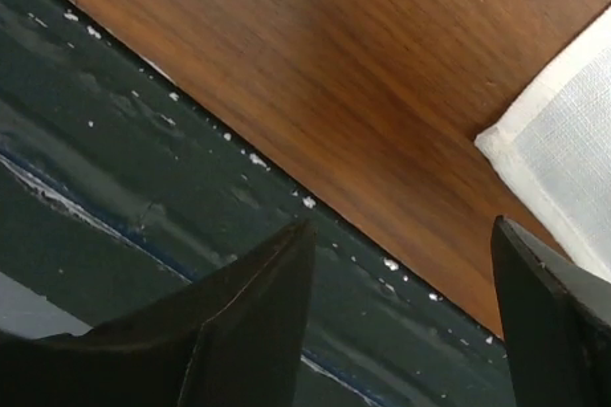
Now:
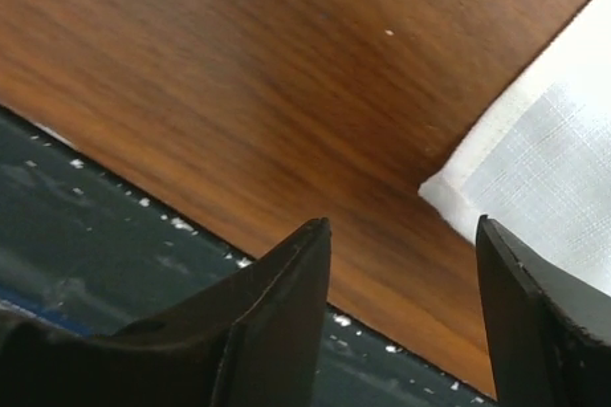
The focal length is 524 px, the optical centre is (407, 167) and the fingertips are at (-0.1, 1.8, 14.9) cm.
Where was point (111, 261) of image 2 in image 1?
[192, 190]
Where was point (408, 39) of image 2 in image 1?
[477, 0]
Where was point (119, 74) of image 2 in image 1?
[221, 18]
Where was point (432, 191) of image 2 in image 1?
[486, 142]
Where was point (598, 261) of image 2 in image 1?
out of view
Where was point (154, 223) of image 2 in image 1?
[233, 157]
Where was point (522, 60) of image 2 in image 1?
[577, 26]
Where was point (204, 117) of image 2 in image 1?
[288, 60]
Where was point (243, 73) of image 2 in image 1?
[328, 22]
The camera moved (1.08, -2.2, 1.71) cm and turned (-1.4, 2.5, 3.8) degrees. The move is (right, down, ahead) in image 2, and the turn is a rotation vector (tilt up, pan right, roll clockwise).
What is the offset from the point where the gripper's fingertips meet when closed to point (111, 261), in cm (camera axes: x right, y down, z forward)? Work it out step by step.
Match in image 1: (192, 190)
Lens distortion: small
Corrected for the turn = (192, 190) rotated by (1.4, -2.5, -3.8) degrees = (167, 193)
Shift in y = 193 - 261 = -68 px
Pixels from centre = 193 - 167 = 26 px
Depth = (focal length * move down - pixels from centre * move ahead) / shift = (524 * (-2.2) - 26 * 1.71) / (-68) = (-1152.8 - 44.46) / (-68) = -1197.26 / (-68) = 17.6 cm
Right of the camera = (x - centre x) * depth / focal length = (111 - 407) * 17.6 / 524 = -9.9 cm
Down from the camera = (y - centre y) * depth / focal length = (261 - 167) * 17.6 / 524 = 3.2 cm
From the fingertips = (right, down, depth) - fingertips = (-9.9, 3.2, 17.6) - (-0.1, 1.8, 14.9) = (-9.8, 1.4, 2.7) cm
Would closing now pinch that exact spot? no
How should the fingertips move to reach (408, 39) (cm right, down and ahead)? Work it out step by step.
Match in image 1: (477, 0)
Lens distortion: small
Corrected for the turn = (477, 0) rotated by (1.4, -2.5, -3.8) degrees = (443, -17)
Shift in y = -17 - 39 = -56 px
Pixels from centre = -17 - 167 = -184 px
Depth = (focal length * move down - pixels from centre * move ahead) / shift = (524 * (-2.2) - (-184) * 1.71) / (-56) = (-1152.8 - (-314.64)) / (-56) = -838.16 / (-56) = 15.0 cm
Right of the camera = (x - centre x) * depth / focal length = (408 - 407) * 15.0 / 524 = 0.0 cm
Down from the camera = (y - centre y) * depth / focal length = (39 - 167) * 15.0 / 524 = -3.7 cm
From the fingertips = (right, down, depth) - fingertips = (0.0, -3.7, 15.0) - (-0.1, 1.8, 14.9) = (0.1, -5.5, 0.1) cm
Would closing now pinch that exact spot? no
